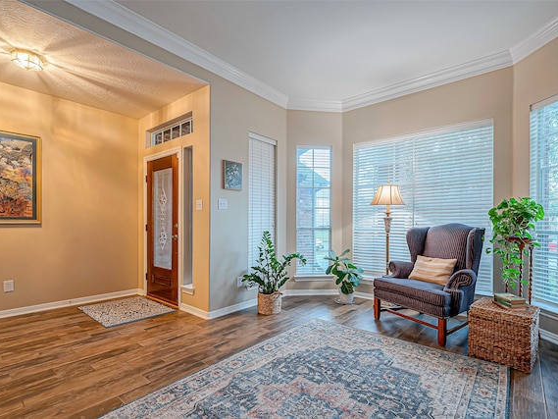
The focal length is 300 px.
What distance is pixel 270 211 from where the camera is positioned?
436 centimetres

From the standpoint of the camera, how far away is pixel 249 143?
4.04m

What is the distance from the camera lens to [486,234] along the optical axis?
10.9 feet

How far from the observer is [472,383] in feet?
6.57

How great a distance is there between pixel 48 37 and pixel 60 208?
85.2 inches

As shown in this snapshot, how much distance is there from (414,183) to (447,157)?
500 mm

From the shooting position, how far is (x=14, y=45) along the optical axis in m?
2.78

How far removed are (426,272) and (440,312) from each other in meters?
0.59

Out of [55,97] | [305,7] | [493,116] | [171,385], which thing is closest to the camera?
[171,385]

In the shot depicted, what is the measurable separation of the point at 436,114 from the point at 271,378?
139 inches

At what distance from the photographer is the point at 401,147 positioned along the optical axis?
4011mm

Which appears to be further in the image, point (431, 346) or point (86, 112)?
point (86, 112)

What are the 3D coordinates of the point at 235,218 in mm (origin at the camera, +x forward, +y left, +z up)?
(3781, 539, -111)

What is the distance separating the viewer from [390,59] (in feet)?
11.0

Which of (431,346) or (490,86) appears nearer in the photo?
(431,346)

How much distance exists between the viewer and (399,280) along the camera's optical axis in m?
3.16

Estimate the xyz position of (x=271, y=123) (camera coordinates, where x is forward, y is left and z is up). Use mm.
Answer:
(4288, 106, 1246)

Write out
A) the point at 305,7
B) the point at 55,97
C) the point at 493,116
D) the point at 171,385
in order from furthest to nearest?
the point at 55,97
the point at 493,116
the point at 305,7
the point at 171,385

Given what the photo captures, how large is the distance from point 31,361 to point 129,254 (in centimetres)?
220

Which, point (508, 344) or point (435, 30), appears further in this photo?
point (435, 30)

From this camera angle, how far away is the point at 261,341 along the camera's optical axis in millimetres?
2781

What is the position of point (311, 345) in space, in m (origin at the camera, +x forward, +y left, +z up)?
(2.67, -0.30, -1.23)

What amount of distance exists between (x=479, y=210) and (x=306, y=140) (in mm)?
2498
